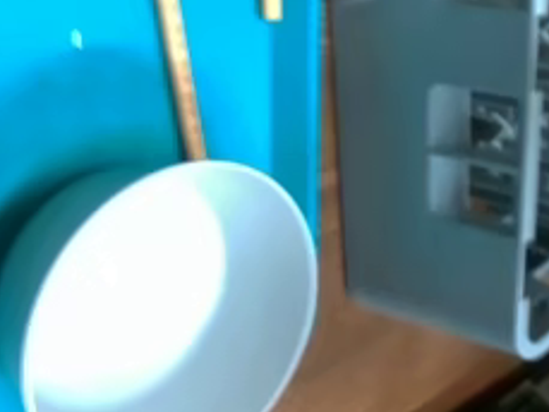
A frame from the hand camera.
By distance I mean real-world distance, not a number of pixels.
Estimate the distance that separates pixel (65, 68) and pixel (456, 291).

192 mm

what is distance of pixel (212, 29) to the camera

311 mm

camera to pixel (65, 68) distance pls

278 mm

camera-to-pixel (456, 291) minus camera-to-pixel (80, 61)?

77 mm

